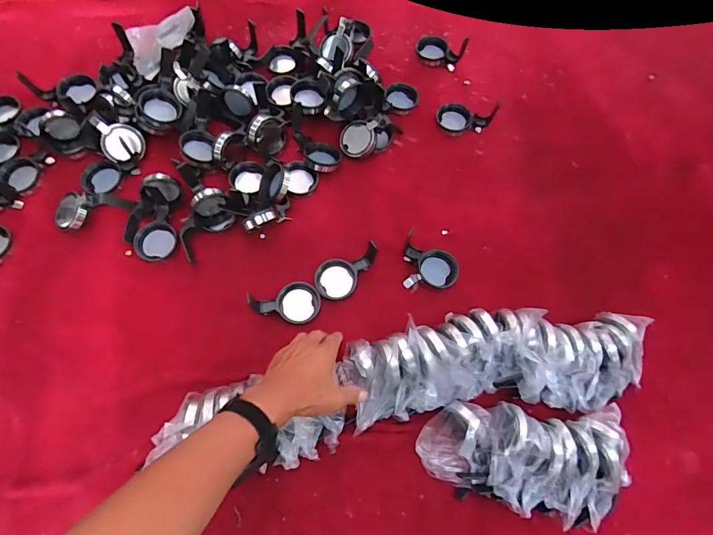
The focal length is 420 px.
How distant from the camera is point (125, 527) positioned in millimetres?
306

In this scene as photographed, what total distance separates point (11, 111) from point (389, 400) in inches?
33.96

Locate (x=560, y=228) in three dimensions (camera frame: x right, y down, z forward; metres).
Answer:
(0.365, -0.070, 0.750)

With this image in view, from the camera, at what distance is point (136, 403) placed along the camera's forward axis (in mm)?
626

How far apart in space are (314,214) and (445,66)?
435 mm

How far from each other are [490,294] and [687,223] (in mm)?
383

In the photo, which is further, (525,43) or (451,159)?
(525,43)

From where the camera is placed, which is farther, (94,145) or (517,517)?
(94,145)

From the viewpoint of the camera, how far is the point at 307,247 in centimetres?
73.0

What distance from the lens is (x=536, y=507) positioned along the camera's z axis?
0.596 meters

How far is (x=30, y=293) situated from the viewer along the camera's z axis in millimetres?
660

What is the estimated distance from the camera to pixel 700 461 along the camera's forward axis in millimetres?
617

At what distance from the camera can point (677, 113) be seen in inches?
33.58

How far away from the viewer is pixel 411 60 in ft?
2.912

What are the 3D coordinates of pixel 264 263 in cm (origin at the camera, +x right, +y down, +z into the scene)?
(-15.7, -0.7, 71.6)

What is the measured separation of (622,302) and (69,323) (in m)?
0.893

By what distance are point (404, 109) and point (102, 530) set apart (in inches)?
31.07

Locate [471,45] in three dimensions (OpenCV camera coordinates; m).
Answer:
(0.246, -0.476, 0.901)

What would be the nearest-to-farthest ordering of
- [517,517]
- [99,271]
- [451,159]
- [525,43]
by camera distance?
[517,517]
[99,271]
[451,159]
[525,43]

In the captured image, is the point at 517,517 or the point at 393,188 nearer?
the point at 517,517

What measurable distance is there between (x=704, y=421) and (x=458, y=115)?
65.2 centimetres

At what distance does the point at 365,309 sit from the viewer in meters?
0.712

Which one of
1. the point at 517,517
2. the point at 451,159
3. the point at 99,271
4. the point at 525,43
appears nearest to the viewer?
the point at 517,517
